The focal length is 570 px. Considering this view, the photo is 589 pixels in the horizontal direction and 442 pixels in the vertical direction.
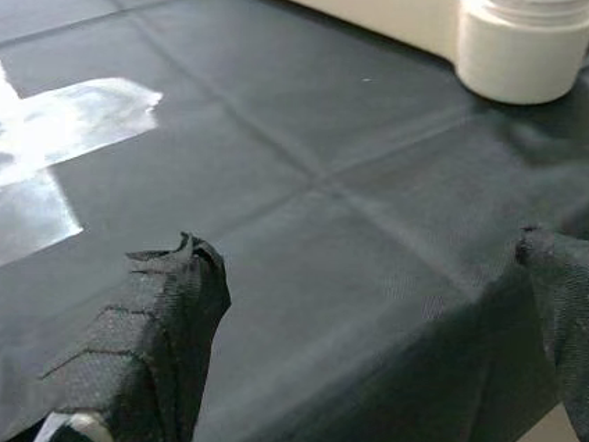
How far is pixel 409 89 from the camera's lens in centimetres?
24.6

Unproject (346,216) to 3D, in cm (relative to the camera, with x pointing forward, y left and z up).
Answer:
(18.7, -1.8, 0.2)

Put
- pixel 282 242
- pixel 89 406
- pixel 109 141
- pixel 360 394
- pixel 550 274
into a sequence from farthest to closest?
pixel 109 141, pixel 282 242, pixel 360 394, pixel 550 274, pixel 89 406

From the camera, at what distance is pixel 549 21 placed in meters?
0.214

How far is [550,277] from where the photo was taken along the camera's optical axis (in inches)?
3.69

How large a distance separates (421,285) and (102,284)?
0.094 meters

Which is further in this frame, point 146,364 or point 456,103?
point 456,103

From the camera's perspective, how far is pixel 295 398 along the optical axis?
13.9 centimetres

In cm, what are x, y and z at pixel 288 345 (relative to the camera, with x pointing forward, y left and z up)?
(15.0, 0.1, -3.3)

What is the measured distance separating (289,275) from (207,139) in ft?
0.268

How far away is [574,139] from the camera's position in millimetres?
209

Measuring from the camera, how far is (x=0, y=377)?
0.150 m

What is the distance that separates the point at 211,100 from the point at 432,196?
110mm

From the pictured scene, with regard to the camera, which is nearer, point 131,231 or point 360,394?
point 360,394

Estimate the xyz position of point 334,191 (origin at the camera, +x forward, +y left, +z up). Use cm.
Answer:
(19.6, -1.4, 1.0)

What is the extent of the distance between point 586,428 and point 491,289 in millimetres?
83

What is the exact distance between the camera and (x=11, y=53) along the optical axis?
0.295 m

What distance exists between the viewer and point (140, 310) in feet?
0.256

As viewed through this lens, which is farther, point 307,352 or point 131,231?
point 131,231

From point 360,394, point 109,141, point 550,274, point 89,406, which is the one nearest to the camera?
point 89,406

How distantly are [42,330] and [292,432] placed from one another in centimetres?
7.6

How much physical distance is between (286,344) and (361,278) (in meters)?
0.031

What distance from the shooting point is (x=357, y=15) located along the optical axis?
0.961 ft
